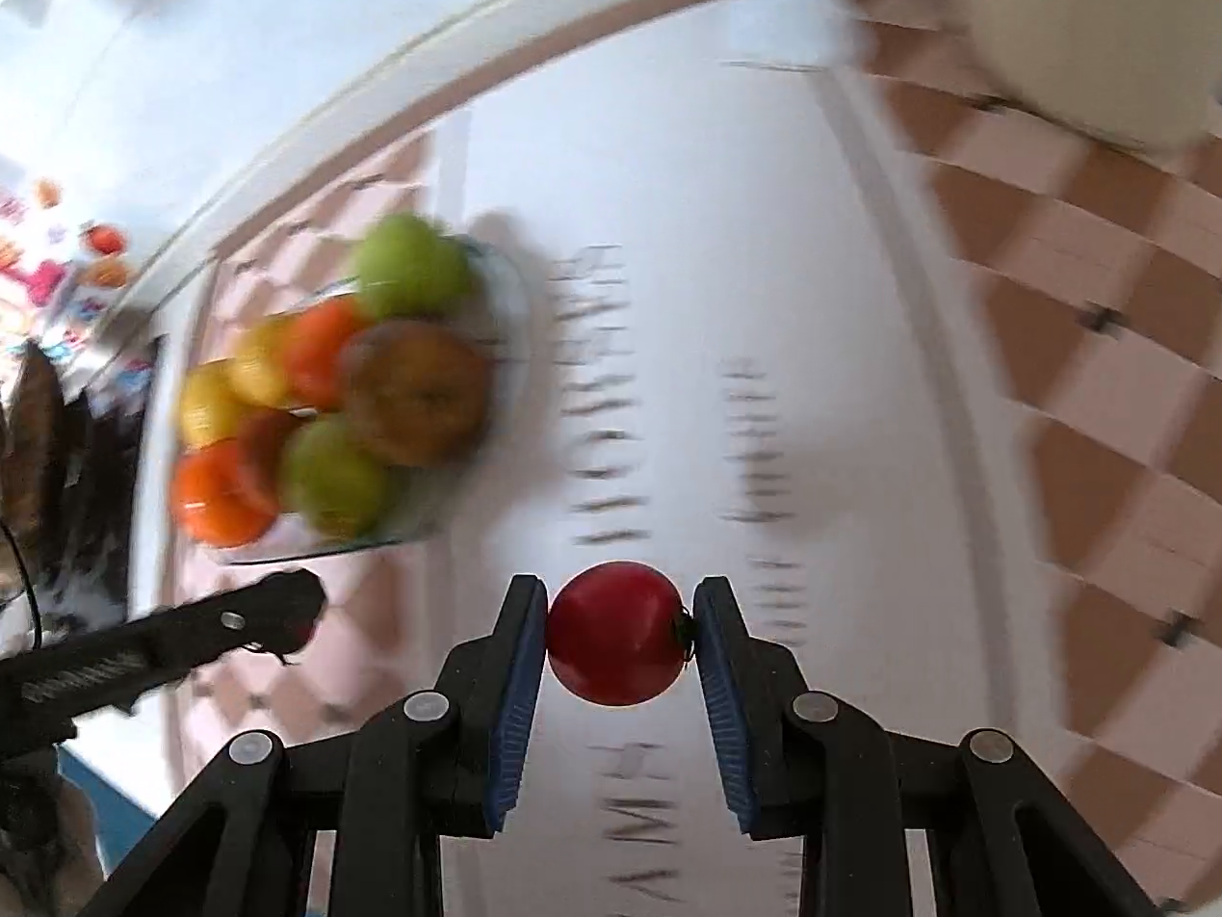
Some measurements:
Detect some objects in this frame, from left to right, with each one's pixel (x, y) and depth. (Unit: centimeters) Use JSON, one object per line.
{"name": "yellow lemon", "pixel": [210, 411], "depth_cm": 29.6}
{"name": "yellow lemon", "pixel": [256, 372], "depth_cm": 28.9}
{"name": "brown round fruit", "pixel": [261, 440], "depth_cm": 26.5}
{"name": "orange fruit", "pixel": [312, 347], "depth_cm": 26.5}
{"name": "green apple", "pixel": [341, 491], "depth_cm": 23.9}
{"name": "green apple", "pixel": [403, 266], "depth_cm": 24.2}
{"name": "brown round fruit", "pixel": [417, 392], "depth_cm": 21.9}
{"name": "plate", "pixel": [496, 316], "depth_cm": 25.9}

